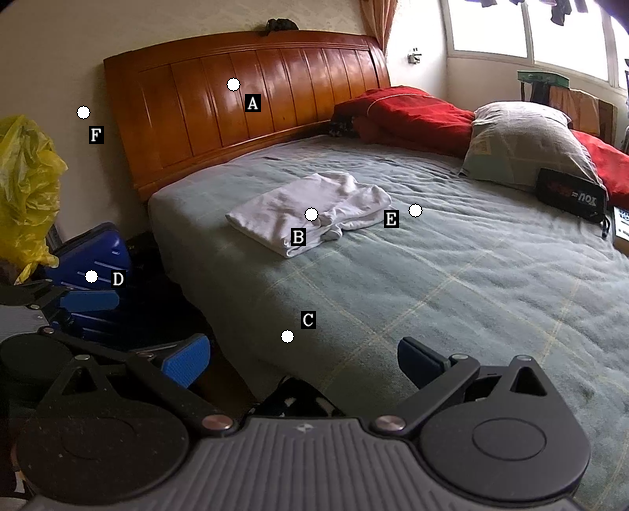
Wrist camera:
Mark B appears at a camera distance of 491 mm.
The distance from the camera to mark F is 721 mm.
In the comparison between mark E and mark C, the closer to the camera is mark C.
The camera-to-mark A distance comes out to 970 mm.
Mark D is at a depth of 609 mm.
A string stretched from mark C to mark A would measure 1057 mm.
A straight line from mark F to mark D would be 651 mm long.
